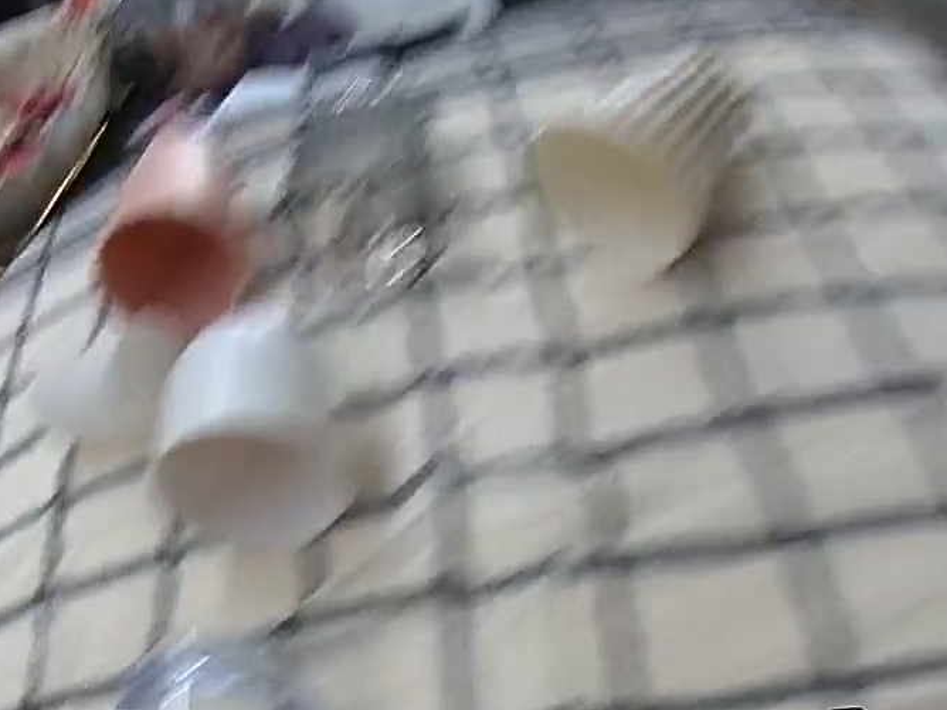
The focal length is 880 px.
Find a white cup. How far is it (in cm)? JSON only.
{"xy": [254, 472], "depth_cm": 28.1}
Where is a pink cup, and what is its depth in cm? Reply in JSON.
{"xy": [175, 248], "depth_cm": 38.5}
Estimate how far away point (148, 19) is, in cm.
75.0
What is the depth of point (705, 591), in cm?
25.7
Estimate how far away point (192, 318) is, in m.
0.396
